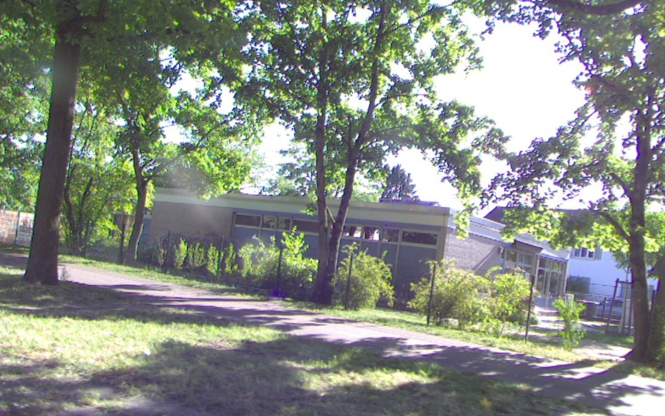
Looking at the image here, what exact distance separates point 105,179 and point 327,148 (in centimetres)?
1143

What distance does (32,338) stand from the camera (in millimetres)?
7602

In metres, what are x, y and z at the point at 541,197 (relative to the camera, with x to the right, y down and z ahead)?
(5.22, -0.23, 16.06)

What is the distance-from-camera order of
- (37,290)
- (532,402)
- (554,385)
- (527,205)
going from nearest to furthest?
(532,402), (554,385), (37,290), (527,205)

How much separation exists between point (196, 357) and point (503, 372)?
5.01 meters

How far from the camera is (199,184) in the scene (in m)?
24.2

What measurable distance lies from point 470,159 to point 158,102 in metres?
11.0

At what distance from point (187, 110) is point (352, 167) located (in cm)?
822

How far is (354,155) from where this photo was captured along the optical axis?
63.0 feet

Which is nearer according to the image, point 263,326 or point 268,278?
point 263,326

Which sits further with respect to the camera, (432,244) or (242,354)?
(432,244)

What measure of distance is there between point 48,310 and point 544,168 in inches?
441

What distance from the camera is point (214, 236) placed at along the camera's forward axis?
28151 mm

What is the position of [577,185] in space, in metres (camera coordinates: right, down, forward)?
(5.92, -0.50, 15.52)

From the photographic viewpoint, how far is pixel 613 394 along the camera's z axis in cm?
916

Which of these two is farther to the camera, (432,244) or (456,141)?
(432,244)

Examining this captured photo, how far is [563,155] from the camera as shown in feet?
55.3

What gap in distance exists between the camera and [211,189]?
25487 mm

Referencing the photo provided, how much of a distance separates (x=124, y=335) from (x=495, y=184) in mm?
10041

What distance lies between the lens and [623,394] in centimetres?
933

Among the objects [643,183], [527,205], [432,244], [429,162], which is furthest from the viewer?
[432,244]

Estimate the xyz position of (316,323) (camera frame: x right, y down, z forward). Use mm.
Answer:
(-342, 2385, 13510)

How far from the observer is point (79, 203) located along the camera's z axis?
25.7m
